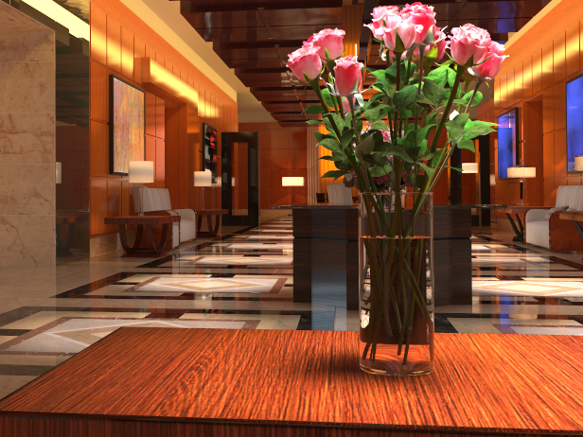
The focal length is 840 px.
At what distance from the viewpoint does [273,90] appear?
19.7m

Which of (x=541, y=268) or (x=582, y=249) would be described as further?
(x=582, y=249)

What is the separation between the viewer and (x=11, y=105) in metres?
9.53

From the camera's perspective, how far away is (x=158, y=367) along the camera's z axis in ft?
4.55

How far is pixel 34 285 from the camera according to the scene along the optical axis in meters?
7.55

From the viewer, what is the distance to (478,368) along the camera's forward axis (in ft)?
4.64

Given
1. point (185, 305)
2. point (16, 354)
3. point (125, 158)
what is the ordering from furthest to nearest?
point (125, 158)
point (185, 305)
point (16, 354)

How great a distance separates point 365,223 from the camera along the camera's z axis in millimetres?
1353

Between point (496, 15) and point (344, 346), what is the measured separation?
35.9 ft

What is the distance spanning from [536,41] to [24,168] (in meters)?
10.3

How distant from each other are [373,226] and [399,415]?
1.10 ft

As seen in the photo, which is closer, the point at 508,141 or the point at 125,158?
the point at 125,158

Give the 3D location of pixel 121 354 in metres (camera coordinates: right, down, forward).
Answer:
(-0.31, 0.24, 1.50)

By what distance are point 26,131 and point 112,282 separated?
2.73 meters

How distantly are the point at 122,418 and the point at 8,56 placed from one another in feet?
30.3

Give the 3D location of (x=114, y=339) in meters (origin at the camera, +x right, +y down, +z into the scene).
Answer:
(-0.35, 0.24, 1.65)

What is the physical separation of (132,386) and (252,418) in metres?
0.25

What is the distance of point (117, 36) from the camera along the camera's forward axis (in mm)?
12400

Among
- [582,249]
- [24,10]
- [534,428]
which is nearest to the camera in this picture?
[534,428]

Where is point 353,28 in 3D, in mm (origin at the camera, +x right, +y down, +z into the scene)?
(1245, -3832, 16950)

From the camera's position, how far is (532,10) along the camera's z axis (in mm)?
11505

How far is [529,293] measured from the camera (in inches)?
280

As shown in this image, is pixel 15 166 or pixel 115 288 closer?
pixel 115 288
